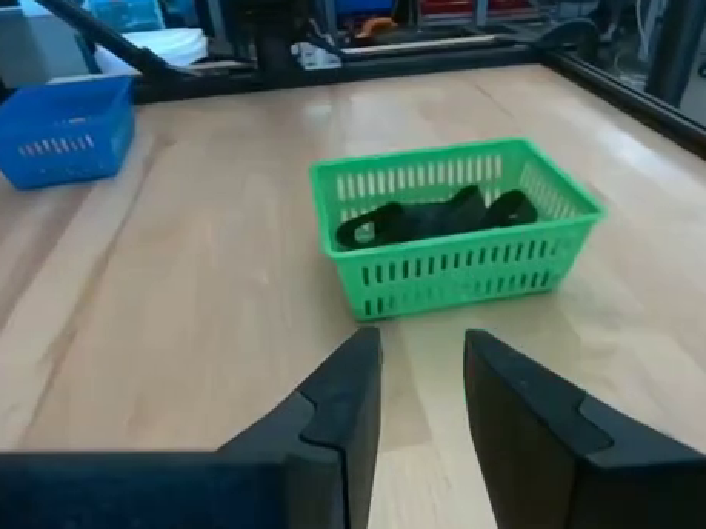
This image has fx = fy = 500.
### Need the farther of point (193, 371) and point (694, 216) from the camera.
Point (694, 216)

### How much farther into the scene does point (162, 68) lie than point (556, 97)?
About 3.4 inches

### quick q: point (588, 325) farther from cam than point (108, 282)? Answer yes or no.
No

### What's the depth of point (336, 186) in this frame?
About 13.3 inches

